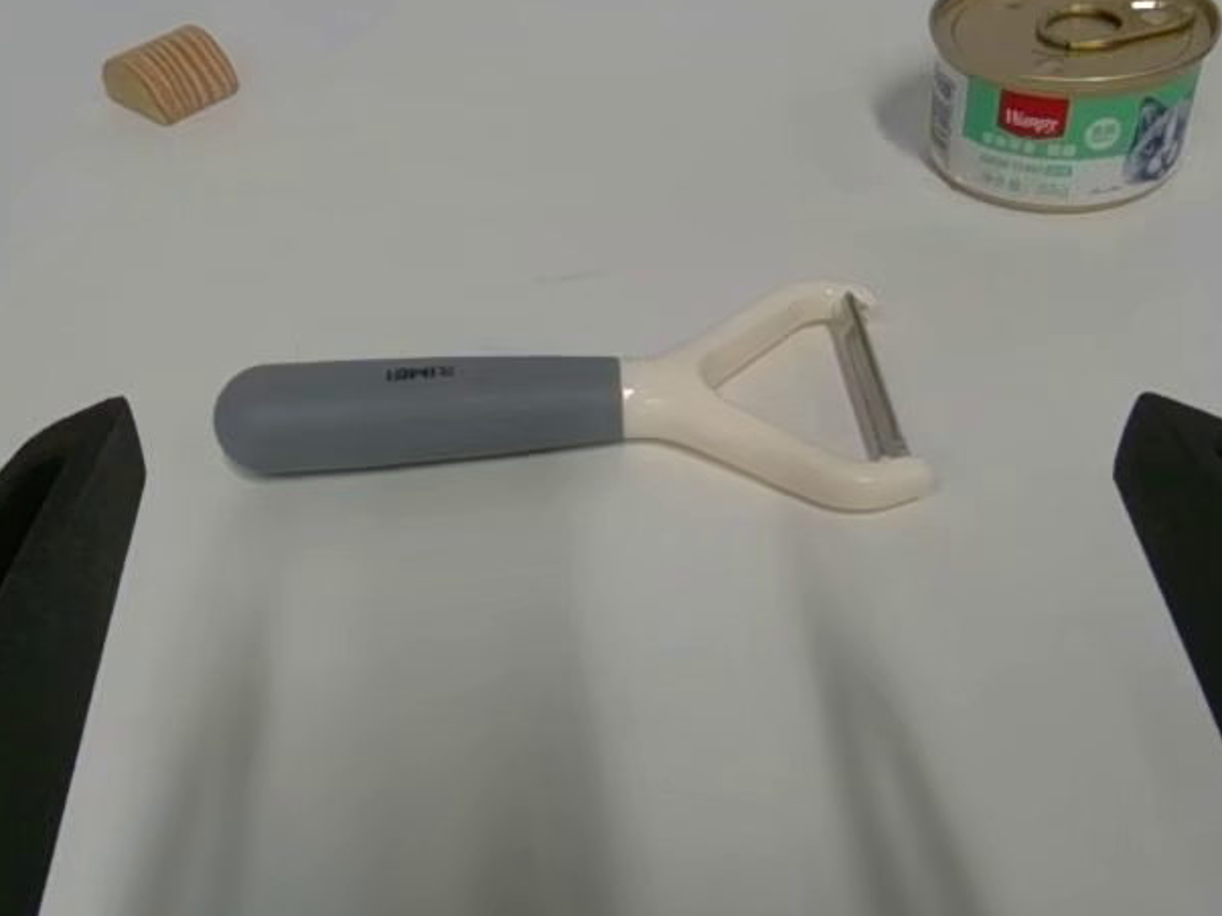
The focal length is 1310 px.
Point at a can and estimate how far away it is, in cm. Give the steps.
Pixel: (1073, 41)
Edge pixels: (934, 81), (1194, 89)
Apparent size = √((1194 − 934)² + (89 − 81)²) = 260 px
True size ≈ 5.7 cm
Distance = focal length × true size / apparent size = 1310 × 5.7 / 260 = 28.7 cm
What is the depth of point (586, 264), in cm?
32.6
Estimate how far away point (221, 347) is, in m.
0.319
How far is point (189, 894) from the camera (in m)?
0.209
